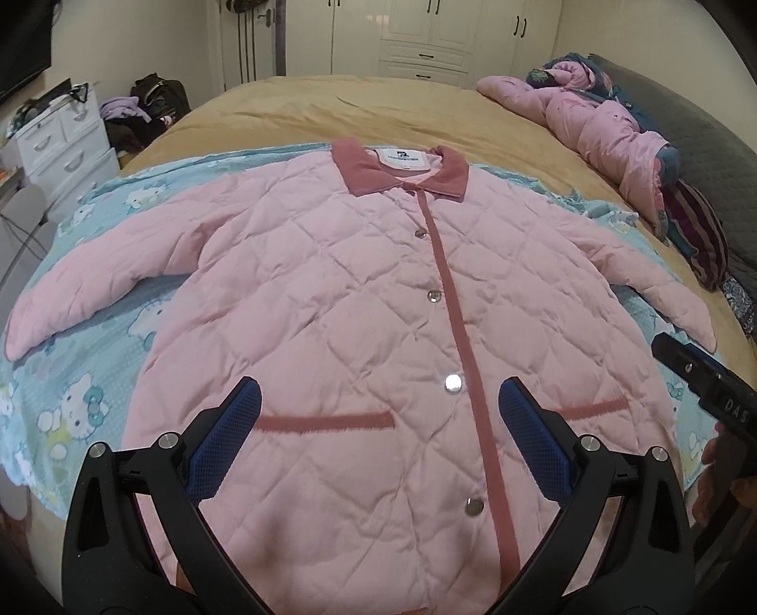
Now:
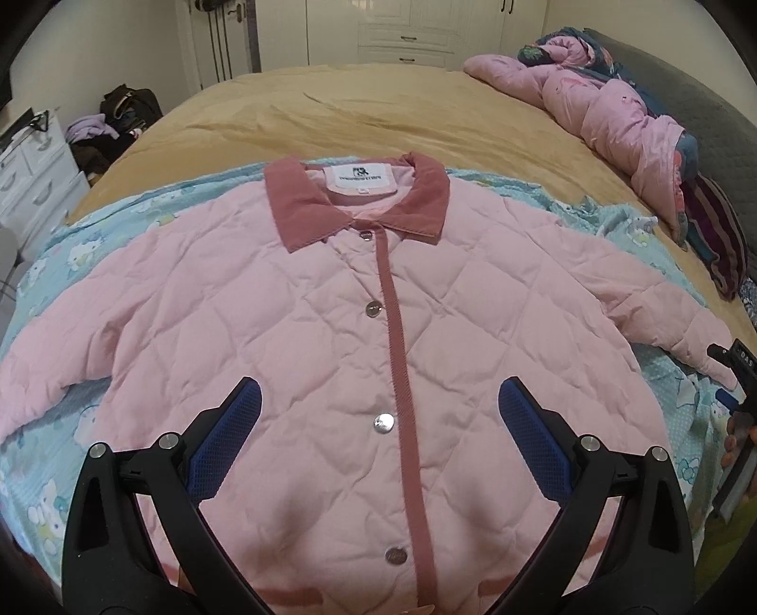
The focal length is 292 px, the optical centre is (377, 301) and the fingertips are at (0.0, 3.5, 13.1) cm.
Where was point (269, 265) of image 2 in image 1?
[341, 202]
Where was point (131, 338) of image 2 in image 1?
[223, 237]
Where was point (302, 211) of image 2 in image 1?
[364, 172]
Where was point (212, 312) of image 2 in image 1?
[296, 227]
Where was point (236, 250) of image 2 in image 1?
[313, 191]
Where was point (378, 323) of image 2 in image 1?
[425, 241]
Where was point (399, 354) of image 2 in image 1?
[442, 259]
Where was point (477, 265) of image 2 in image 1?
[489, 217]
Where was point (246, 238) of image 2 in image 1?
[320, 185]
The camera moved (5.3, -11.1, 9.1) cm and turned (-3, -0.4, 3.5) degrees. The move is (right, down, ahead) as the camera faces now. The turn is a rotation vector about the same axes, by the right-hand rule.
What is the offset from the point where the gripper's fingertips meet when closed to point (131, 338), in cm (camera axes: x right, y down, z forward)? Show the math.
In image 1: (223, 237)
Lens distortion: too large to triangulate
Depth ~ 19.7 cm
Right of the camera ~ -22.8 cm
Down from the camera ~ 3.5 cm
Offset = (right, down, depth) - fingertips = (-22.8, 3.5, 19.7) - (0.0, 3.5, 13.1) = (-22.8, 0.0, 6.6) cm
Between the fingers? no
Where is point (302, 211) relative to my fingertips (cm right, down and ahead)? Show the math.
In image 1: (364, 172)
Lens distortion: too large to triangulate
Depth ~ 30.2 cm
Right of the camera ~ -8.3 cm
Down from the camera ~ -9.9 cm
Offset = (right, down, depth) - fingertips = (-8.3, -9.9, 30.2) - (0.0, 3.5, 13.1) = (-8.3, -13.4, 17.1) cm
Between the fingers? no
